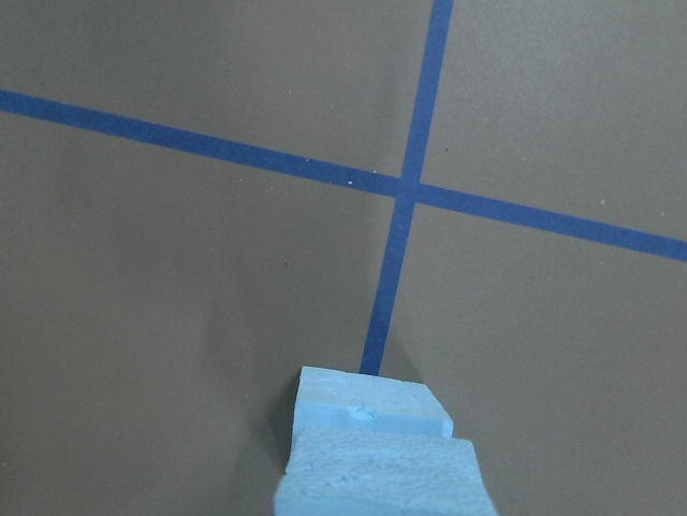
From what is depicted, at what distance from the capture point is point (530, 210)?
0.824ft

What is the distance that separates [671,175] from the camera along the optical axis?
25.5 centimetres

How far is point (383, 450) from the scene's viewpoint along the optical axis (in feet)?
0.488

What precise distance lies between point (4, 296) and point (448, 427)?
0.214 meters

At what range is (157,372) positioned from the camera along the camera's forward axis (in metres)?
0.244

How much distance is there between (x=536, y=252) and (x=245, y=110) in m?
0.161

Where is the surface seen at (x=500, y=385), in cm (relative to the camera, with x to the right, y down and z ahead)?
(8.0, 6.3, 25.3)

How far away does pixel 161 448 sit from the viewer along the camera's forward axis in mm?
245

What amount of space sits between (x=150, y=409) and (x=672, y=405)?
265mm

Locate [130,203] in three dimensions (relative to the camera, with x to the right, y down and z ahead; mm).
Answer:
(-103, -27, 242)

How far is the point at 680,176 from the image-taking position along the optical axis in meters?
0.255

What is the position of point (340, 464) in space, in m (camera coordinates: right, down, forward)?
(-0.001, 0.057, 0.140)

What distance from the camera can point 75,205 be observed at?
240 mm

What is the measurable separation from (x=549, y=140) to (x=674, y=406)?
6.01 inches

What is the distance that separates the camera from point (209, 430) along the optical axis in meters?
0.246

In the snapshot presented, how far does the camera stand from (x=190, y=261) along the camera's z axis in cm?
24.4

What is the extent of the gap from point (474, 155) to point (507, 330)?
9.0 cm

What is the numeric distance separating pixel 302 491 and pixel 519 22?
9.35 inches
